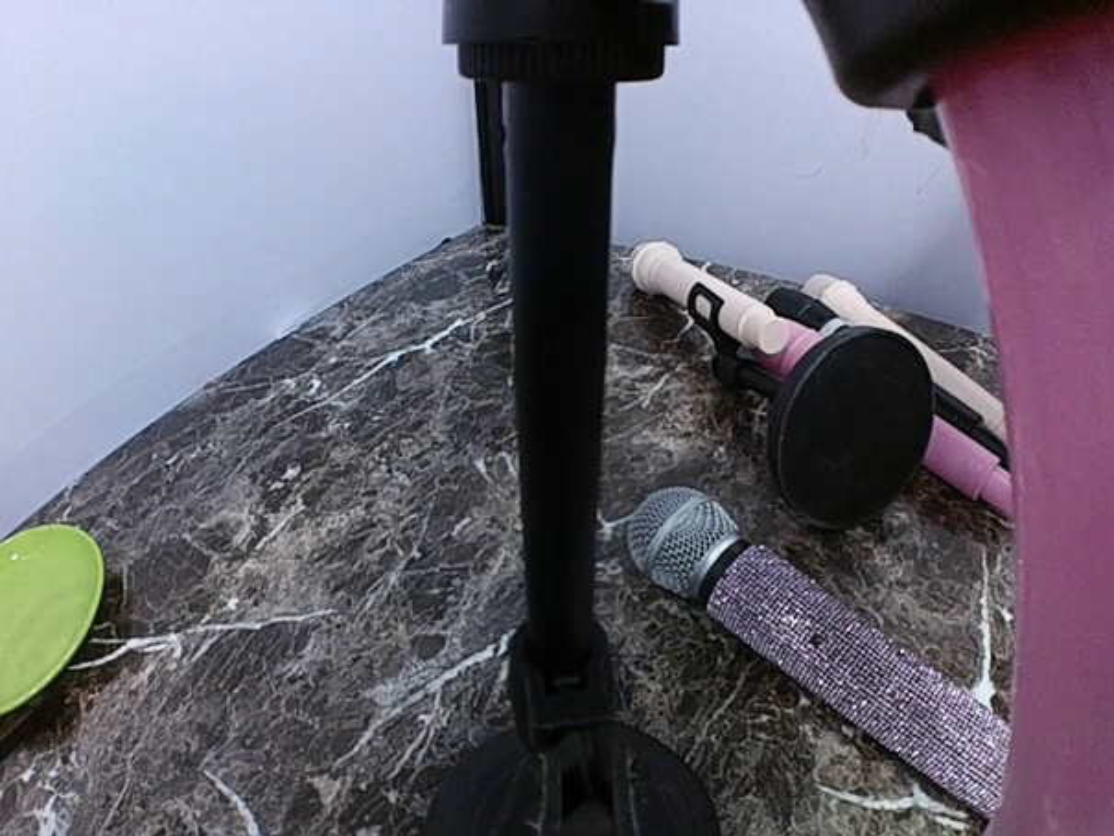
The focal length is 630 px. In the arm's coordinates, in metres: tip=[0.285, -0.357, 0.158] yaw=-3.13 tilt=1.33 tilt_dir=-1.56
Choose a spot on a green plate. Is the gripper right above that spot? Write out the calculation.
Green plate: at (50, 566)
Where the gripper would land: below the picture
Offset right in the picture ≈ -0.339 m
Offset up in the picture ≈ 0.150 m
Picture right, in the arm's axes = (cos(yaw), sin(yaw)) = (cos(-3.13), sin(-3.13)) = (-1.000, -0.012)
Picture up, in the arm's axes = (-sin(yaw), cos(yaw)) = (0.012, -1.000)
Move = offset right × picture right + offset up × picture up = -0.339 × (-1.000, -0.012) + 0.150 × (0.012, -1.000) = (0.341, -0.146) m
Target = tip + move = (0.285, -0.357) + (0.341, -0.146) = (0.626, -0.503) m
Length of the move = √(0.341² + (-0.146)²) = 0.371 m
Lined up (within 0.02 m)? 0.371 ≥ 0.02, so no
